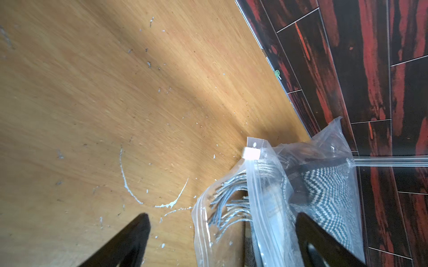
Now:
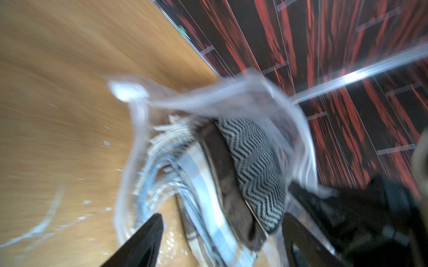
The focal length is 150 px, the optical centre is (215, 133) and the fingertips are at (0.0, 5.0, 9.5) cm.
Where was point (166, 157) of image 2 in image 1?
[251, 186]
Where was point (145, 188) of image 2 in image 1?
[223, 199]
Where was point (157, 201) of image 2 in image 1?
[232, 217]
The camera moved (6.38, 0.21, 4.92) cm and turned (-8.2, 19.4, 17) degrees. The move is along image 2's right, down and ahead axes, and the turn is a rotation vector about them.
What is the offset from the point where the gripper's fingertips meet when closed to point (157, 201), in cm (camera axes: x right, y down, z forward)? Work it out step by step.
Match in image 1: (232, 217)
Lens distortion: small
With the camera's turn undone = (232, 217) rotated by (8.2, -19.4, -17) degrees = (201, 190)
Disparity in x = 201 - 157 = 44 px
Pixels from centre = 201 - 215 = -14 px
Depth = (focal length * move right - pixels from centre * move ahead) / disparity = (150 * 6.38 - (-14) * 4.92) / 44 = (957 - (-68.88)) / 44 = 1025.88 / 44 = 23.3 cm
Right of the camera ~ -9.2 cm
Down from the camera ~ 9.9 cm
From the fingertips = (right, down, depth) - fingertips = (-9.2, 9.9, 23.3) - (0.0, 5.0, 9.5) = (-9.2, 4.9, 13.8) cm
Between the fingers? no
